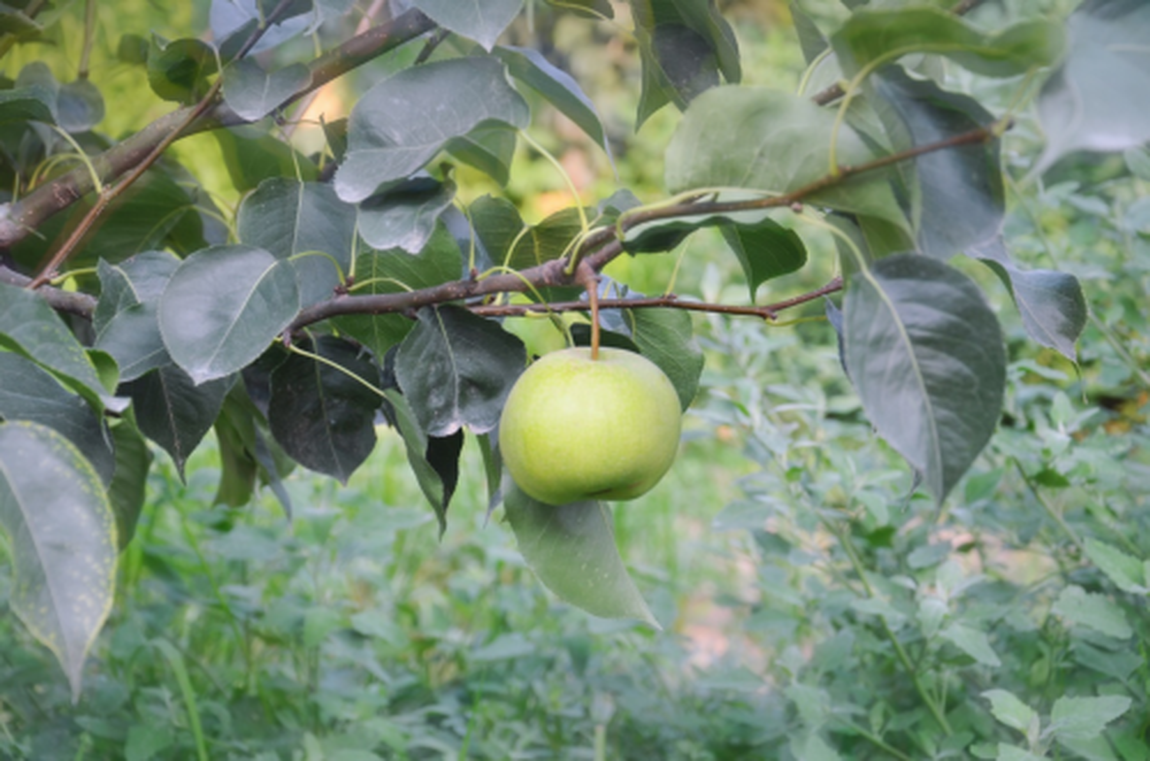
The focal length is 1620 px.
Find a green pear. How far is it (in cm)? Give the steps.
Position in the image: (589, 426)
Edge pixels: (500, 444), (679, 410)
Size in the image = √((679 − 500)² + (444 − 410)²) = 182 px
Actual size ≈ 7.1 cm
Depth = focal length × actual size ÷ size in the image = 1620 × 7.1 ÷ 182 = 63.2 cm
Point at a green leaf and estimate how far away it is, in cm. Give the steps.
Position in the image: (925, 364)
Edge pixels: (895, 256), (957, 479)
Size in the image = √((957 − 895)² + (479 − 256)²) = 231 px
Actual size ≈ 8.0 cm
Depth = focal length × actual size ÷ size in the image = 1620 × 8.0 ÷ 231 = 56.1 cm
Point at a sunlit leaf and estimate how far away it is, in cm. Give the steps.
Position in the image: (576, 555)
Edge pixels: (504, 488), (658, 626)
Size in the image = √((658 − 504)² + (626 − 488)²) = 207 px
Actual size ≈ 8.9 cm
Depth = focal length × actual size ÷ size in the image = 1620 × 8.9 ÷ 207 = 69.7 cm
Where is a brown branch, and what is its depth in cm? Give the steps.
Position in the image: (606, 247)
Edge pixels: (288, 329), (992, 136)
Size in the image = √((992 − 288)² + (329 − 136)²) = 730 px
Actual size ≈ 30.0 cm
Depth = focal length × actual size ÷ size in the image = 1620 × 30.0 ÷ 730 = 66.6 cm
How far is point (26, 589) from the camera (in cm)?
55.0
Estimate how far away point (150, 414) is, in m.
0.72
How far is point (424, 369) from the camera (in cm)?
69.3
